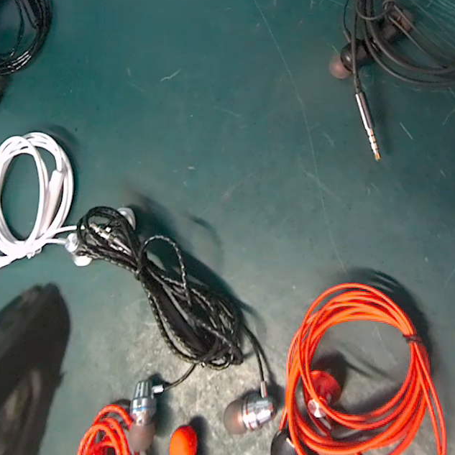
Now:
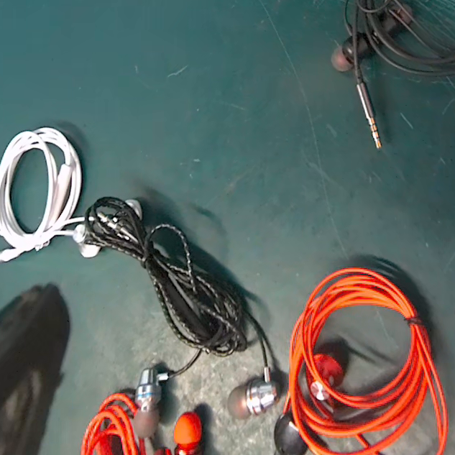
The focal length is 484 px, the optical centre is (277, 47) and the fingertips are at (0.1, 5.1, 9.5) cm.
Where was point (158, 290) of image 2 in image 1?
[152, 302]
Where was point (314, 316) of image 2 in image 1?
[311, 332]
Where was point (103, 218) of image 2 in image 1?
[95, 229]
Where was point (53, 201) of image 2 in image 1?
[45, 208]
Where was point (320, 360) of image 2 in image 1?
[317, 377]
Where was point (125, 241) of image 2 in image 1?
[118, 253]
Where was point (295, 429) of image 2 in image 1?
[292, 446]
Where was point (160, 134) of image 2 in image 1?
[154, 140]
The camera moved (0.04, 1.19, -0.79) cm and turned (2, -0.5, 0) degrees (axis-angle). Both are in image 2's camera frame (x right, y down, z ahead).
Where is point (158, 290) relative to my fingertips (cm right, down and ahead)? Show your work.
Same point in image 1: (152, 302)
Lens distortion: small
Corrected for the turn = (152, 302) rotated by (-2, 0.5, 0) degrees = (154, 323)
Shift in y = 323 - 290 = 33 px
Pixels from centre = 323 - 47 = 276 px
Depth = (focal length * move down - pixels from centre * move ahead) / shift = (484 * 1.19 - 276 * (-0.79)) / 33 = (575.96 - (-218.04)) / 33 = 794 / 33 = 24.1 cm
Right of the camera: about -5.9 cm
Down from the camera: about 11.3 cm
From the fingertips = (right, down, depth) - fingertips = (-5.9, 11.3, 24.1) - (0.1, 5.1, 9.5) = (-6.0, 6.2, 14.6) cm
Between the fingers? no
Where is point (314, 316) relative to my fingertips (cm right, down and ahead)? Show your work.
Same point in image 1: (311, 332)
Lens distortion: small
Corrected for the turn = (311, 332) rotated by (-2, 0.5, 0) degrees = (316, 355)
Shift in y = 355 - 316 = 39 px
Pixels from centre = 355 - 47 = 308 px
Depth = (focal length * move down - pixels from centre * move ahead) / shift = (484 * 1.19 - 308 * (-0.79)) / 39 = (575.96 - (-243.32)) / 39 = 819.28 / 39 = 21.0 cm
Right of the camera: about 1.6 cm
Down from the camera: about 10.9 cm
From the fingertips = (right, down, depth) - fingertips = (1.6, 10.9, 21.0) - (0.1, 5.1, 9.5) = (1.5, 5.8, 11.5) cm
Between the fingers? no
